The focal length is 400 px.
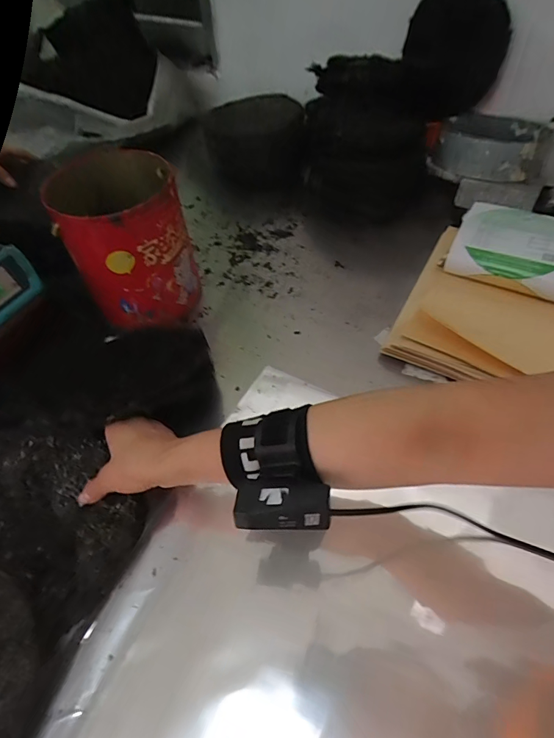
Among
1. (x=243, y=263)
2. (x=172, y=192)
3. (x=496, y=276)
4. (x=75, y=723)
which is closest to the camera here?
(x=75, y=723)

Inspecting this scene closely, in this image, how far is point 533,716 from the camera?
15.63 inches

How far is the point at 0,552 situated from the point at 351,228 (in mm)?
679

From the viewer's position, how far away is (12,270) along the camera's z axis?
499mm

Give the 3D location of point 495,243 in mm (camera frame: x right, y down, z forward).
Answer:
(312, -179, 576)

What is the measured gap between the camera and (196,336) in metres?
0.510

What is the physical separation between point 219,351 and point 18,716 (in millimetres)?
403

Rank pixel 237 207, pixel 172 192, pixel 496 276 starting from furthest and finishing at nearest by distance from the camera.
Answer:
pixel 237 207
pixel 496 276
pixel 172 192

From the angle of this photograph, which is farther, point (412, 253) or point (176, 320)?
point (412, 253)

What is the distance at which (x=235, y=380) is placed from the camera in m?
0.529

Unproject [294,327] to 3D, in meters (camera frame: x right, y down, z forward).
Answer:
(0.025, -0.061, 0.584)

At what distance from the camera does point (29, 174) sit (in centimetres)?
70.0

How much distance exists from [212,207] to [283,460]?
0.637 m

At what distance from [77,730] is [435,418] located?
358 millimetres

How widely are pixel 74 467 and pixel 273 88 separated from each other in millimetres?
1084

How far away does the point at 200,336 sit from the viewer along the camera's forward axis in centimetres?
50.9

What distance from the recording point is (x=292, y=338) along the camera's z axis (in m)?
0.574

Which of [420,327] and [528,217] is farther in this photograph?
[528,217]

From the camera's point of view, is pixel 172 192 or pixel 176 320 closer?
pixel 172 192

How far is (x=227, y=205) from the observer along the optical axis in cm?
80.5

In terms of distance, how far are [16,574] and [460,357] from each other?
1.699ft

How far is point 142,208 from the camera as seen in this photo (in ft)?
1.530

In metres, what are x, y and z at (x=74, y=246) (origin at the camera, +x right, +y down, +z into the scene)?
(-0.252, -0.152, 0.501)
